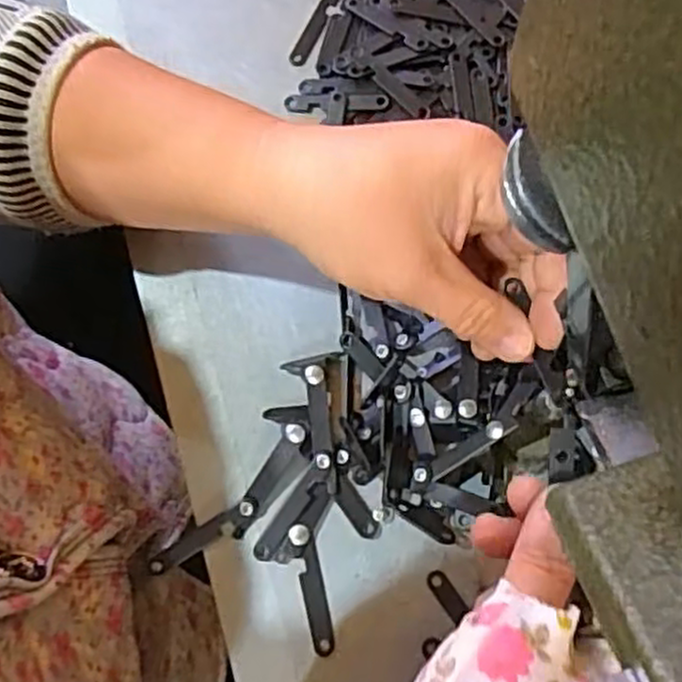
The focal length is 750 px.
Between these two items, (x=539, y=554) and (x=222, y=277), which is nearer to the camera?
(x=539, y=554)

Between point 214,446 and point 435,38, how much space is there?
22.5cm

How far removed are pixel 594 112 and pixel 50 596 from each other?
266 millimetres

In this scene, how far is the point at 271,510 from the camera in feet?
1.076

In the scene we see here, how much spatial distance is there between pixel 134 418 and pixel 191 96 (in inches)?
8.94

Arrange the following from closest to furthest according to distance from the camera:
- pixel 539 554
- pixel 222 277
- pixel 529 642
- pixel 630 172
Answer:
pixel 630 172, pixel 529 642, pixel 539 554, pixel 222 277

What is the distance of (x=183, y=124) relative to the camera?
0.275 meters

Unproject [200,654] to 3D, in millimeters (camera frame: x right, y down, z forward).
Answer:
(-74, 168, 422)

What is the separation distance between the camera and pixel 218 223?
0.293 m

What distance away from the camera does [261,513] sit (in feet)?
1.077

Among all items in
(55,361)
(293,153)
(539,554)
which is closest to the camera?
(539,554)

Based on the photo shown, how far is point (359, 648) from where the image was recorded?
318mm

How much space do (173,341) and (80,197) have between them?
8.0 centimetres

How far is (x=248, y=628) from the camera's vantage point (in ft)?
1.065

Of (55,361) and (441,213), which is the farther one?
(55,361)

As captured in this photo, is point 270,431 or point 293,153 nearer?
point 293,153

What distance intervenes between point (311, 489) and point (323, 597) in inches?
1.76

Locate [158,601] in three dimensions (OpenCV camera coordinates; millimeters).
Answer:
(-93, 134, 407)

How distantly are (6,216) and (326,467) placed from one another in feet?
0.544

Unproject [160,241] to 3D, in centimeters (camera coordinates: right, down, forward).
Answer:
(-8.3, -4.7, 35.5)

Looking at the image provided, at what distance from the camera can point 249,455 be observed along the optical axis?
1.095 ft

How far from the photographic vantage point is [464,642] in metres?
0.221

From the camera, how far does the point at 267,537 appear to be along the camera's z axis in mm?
325
